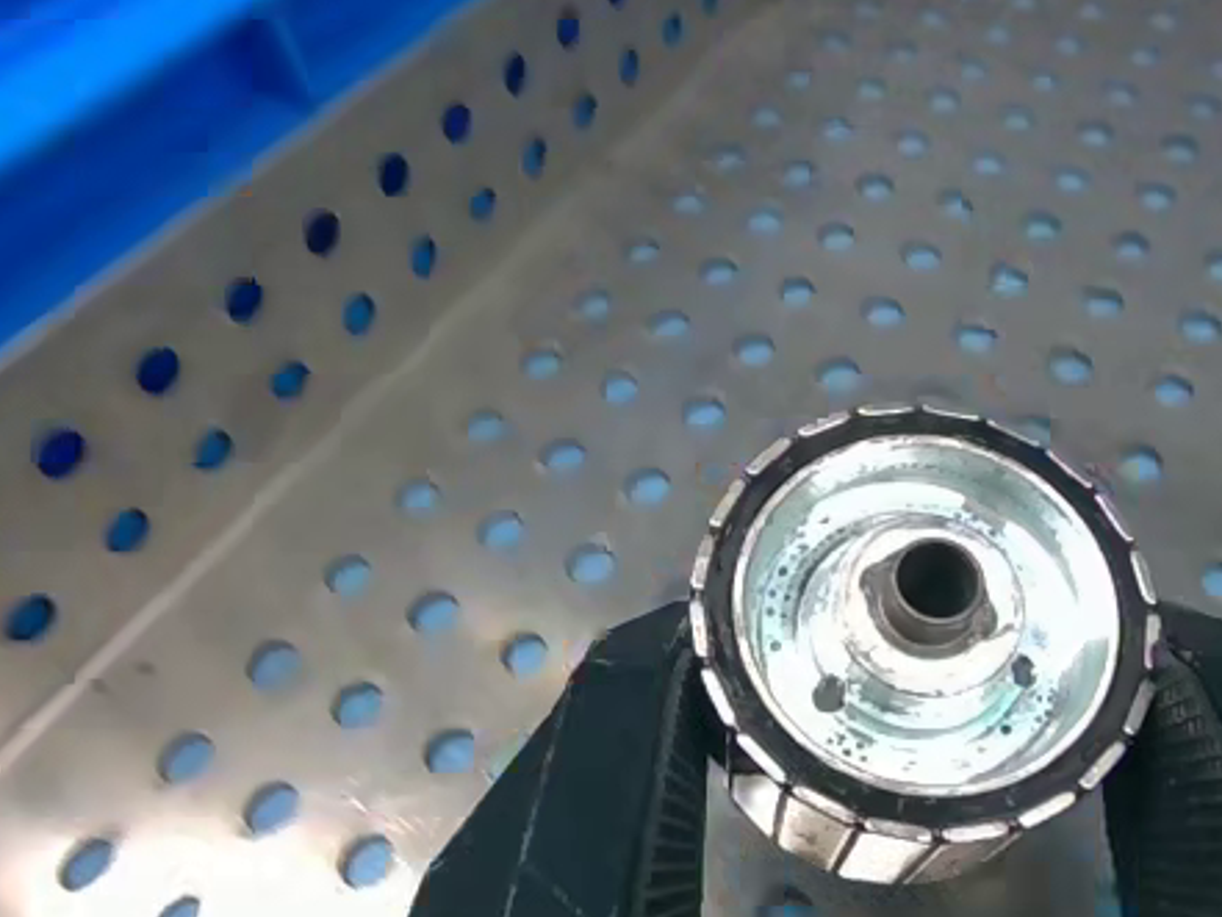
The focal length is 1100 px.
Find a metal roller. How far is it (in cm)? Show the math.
Pixel: (926, 602)
Endpoints: (709, 691), (1147, 583)
Span in pixels = sqrt((1147 - 709)^2 + (691 - 583)^2) = 451 px
True span ≈ 3.6 cm
Depth = focal length * true span / span in pixels = 1100 * 3.6 / 451 = 8.8 cm
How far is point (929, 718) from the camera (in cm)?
8.4
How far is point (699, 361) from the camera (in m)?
0.179
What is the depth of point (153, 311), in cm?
13.5
